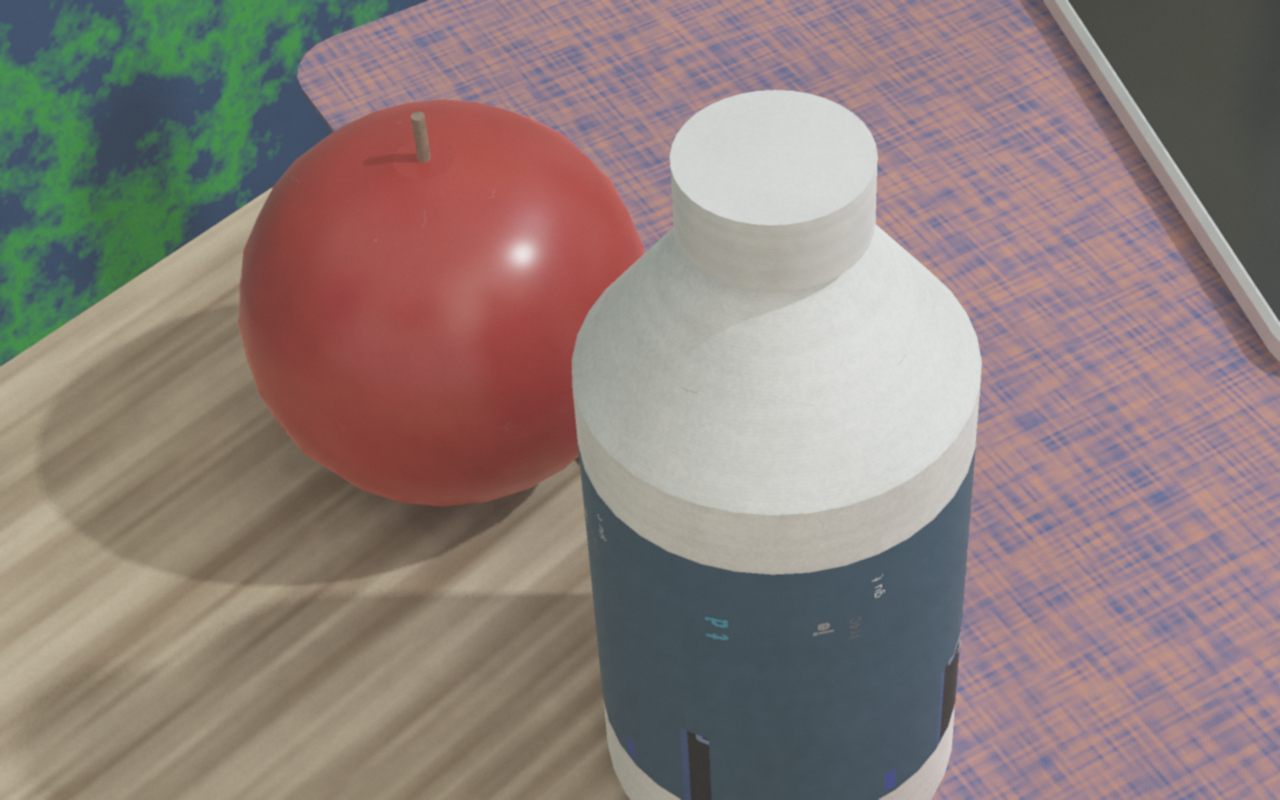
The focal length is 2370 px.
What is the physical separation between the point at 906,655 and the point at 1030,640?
7.4 cm

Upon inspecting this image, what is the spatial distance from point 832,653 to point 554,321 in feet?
0.31

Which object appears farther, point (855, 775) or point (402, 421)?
point (402, 421)

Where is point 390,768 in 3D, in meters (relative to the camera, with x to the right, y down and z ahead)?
(-0.047, 0.069, 0.443)

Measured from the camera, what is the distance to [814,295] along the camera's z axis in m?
0.35

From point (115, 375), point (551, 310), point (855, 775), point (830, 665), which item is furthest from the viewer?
point (115, 375)

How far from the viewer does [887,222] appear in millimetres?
538

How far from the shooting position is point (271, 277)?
0.45m

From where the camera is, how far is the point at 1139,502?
0.48m

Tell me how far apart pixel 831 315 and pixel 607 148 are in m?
0.22

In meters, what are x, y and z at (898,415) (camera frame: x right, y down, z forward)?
(0.039, 0.002, 0.354)

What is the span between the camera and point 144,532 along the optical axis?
0.49 metres

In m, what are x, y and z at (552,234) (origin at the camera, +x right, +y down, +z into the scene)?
(-0.016, -0.031, 0.441)

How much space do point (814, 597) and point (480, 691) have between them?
108 mm

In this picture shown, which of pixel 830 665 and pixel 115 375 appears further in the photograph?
pixel 115 375

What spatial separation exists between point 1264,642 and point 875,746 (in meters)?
0.10

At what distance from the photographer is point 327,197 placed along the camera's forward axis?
44.4 cm

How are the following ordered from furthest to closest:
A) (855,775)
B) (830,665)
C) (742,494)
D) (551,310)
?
(551,310) > (855,775) > (830,665) > (742,494)

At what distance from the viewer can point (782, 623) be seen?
0.37 meters

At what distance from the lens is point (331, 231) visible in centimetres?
44.0

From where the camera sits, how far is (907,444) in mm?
355

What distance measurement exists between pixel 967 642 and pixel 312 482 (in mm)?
140

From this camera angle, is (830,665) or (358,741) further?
(358,741)
